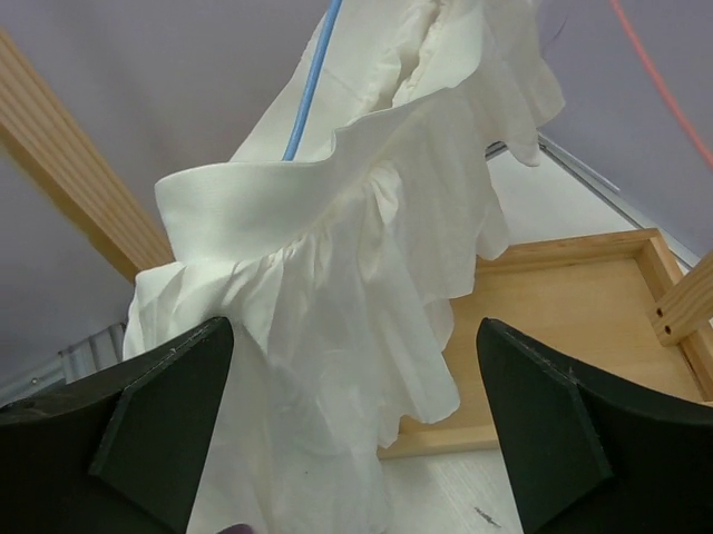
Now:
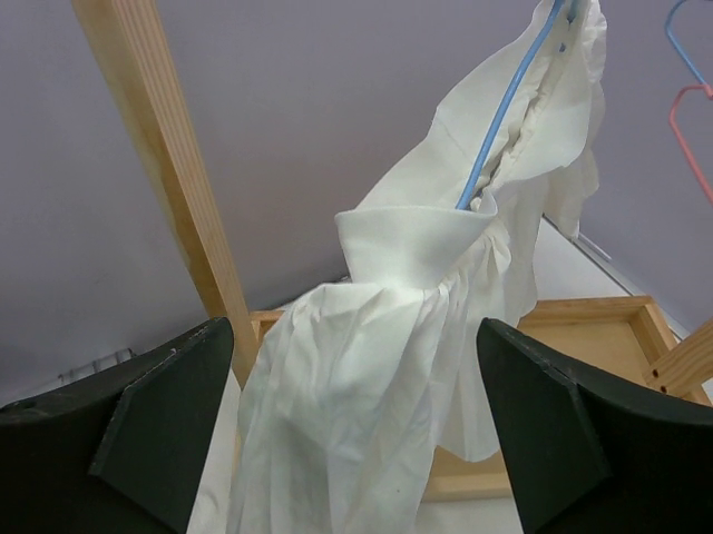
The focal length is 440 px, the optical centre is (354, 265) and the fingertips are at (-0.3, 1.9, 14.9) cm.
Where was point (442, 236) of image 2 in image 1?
[256, 194]
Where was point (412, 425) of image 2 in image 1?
[283, 407]
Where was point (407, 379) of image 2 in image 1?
[251, 361]
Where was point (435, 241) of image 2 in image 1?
[248, 202]
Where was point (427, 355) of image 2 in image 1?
[259, 332]
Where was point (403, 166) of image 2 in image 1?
[273, 113]
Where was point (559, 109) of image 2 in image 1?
[457, 20]
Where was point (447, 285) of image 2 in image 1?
[289, 249]
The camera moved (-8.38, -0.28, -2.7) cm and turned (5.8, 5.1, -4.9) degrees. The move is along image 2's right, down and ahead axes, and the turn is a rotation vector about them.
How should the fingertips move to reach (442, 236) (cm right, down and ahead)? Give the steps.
Match in image 1: (256, 194)
Lens distortion: small
Corrected for the turn = (256, 194) rotated by (-5.8, -5.1, 4.9) degrees = (220, 228)
Disparity in x = 220 - 442 = -222 px
Pixels from centre = 220 - 354 = -134 px
Depth = (focal length * move right - pixels from centre * move ahead) / disparity = (440 * (-8.38) - (-134) * (-2.7)) / (-222) = (-3687.2 - 361.8) / (-222) = -4049 / (-222) = 18.2 cm
Right of the camera = (x - centre x) * depth / focal length = (442 - 354) * 18.2 / 440 = 3.6 cm
Down from the camera = (y - centre y) * depth / focal length = (236 - 265) * 18.2 / 440 = -1.2 cm
From the fingertips = (right, down, depth) - fingertips = (3.6, -1.2, 18.2) - (-0.3, 1.9, 14.9) = (3.9, -3.1, 3.3) cm
Would closing now pinch that exact spot? no
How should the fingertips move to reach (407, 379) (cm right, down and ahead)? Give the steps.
Match in image 1: (251, 361)
Lens distortion: small
Corrected for the turn = (251, 361) rotated by (-5.8, -5.1, 4.9) degrees = (195, 401)
Disparity in x = 195 - 407 = -212 px
Pixels from centre = 195 - 354 = -159 px
Depth = (focal length * move right - pixels from centre * move ahead) / disparity = (440 * (-8.38) - (-159) * (-2.7)) / (-212) = (-3687.2 - 429.3) / (-212) = -4116.5 / (-212) = 19.4 cm
Right of the camera = (x - centre x) * depth / focal length = (407 - 354) * 19.4 / 440 = 2.3 cm
Down from the camera = (y - centre y) * depth / focal length = (379 - 265) * 19.4 / 440 = 5.0 cm
From the fingertips = (right, down, depth) - fingertips = (2.3, 5.0, 19.4) - (-0.3, 1.9, 14.9) = (2.6, 3.1, 4.5) cm
Would closing now pinch that exact spot? no
